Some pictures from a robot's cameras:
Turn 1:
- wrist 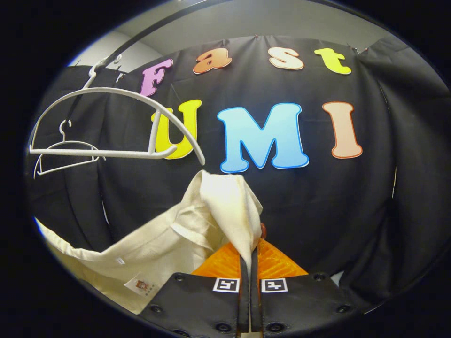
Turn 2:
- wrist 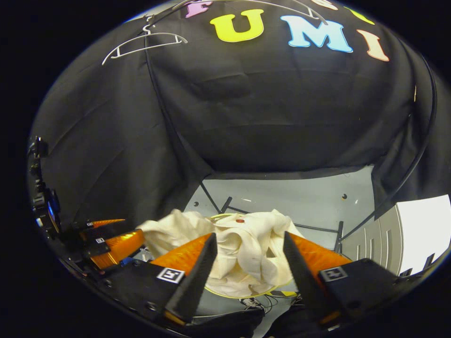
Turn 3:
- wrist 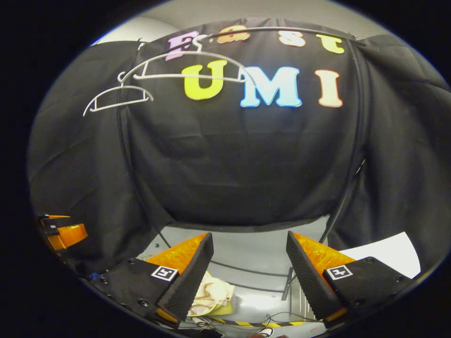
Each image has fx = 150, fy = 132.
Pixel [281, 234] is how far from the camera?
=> 45.3 in
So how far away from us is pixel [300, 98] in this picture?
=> 28.4 in
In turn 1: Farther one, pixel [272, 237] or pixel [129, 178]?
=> pixel [129, 178]
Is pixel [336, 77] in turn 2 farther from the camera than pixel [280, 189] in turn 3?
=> no
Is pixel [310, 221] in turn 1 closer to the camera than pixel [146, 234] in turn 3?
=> yes
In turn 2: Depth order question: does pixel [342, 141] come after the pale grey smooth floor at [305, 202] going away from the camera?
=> no
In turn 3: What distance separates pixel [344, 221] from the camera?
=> 34.0 in
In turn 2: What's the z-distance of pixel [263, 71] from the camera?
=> 24.9 in
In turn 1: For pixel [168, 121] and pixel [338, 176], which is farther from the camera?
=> pixel [168, 121]
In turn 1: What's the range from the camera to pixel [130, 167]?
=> 29.9 in
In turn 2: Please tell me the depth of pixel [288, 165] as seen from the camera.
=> 45.7 in
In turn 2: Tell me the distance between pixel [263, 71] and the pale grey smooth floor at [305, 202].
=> 42.3 in
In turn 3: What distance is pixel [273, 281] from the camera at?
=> 29.7 in
